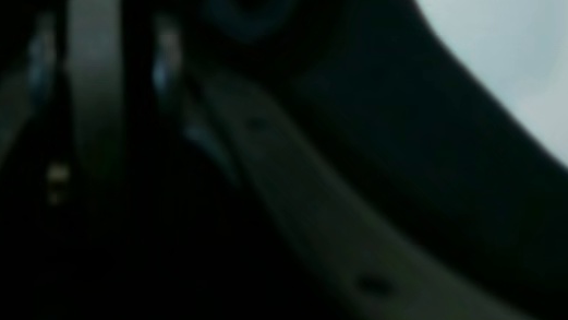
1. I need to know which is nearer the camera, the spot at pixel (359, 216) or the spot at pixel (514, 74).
spot at pixel (359, 216)
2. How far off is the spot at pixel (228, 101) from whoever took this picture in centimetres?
8.8
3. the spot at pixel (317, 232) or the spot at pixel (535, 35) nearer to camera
spot at pixel (317, 232)
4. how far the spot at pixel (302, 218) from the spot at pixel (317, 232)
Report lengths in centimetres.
0.2
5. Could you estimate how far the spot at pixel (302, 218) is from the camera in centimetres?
6.9
